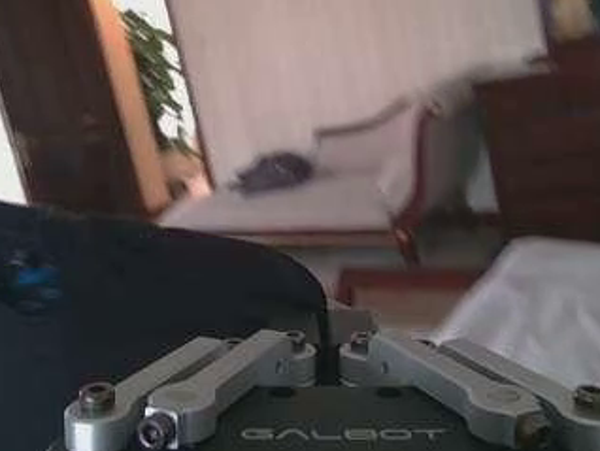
Operator: Say how far the spot at pixel (270, 168) is from the spot at pixel (340, 31).
A. 144 cm
B. 89 cm
Robot: B
Operator: What's the straight distance from the spot at pixel (340, 159) over to the spot at pixel (548, 176)?
A. 62 cm
B. 43 cm
C. 90 cm
D. 131 cm
Robot: D
Operator: Length of the straight line joining the spot at pixel (200, 57) and the spot at pixel (461, 12)?
A. 177 cm
B. 114 cm
Robot: A
